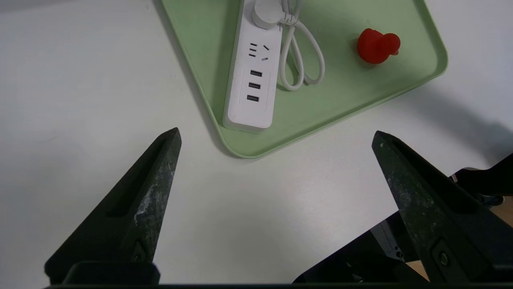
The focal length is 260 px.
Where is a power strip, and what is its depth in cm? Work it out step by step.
Pixel: (255, 58)
Opposite edges: (231, 63), (277, 69)
Apparent size = √((277 - 231)² + (69 - 63)²) = 46 px
Physical size ≈ 5.0 cm
Depth = focal length · physical size / apparent size = 260 · 5.0 / 46 = 28.3 cm
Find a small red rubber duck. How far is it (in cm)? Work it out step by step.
Pixel: (378, 45)
Opposite edges: (357, 43), (398, 52)
Apparent size = √((398 - 357)² + (52 - 43)²) = 42 px
Physical size ≈ 5.2 cm
Depth = focal length · physical size / apparent size = 260 · 5.2 / 42 = 32.2 cm
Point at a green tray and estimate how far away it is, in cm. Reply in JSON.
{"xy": [360, 84], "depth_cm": 34.9}
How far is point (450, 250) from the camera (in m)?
0.073
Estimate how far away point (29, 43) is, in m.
0.247
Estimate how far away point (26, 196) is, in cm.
23.0
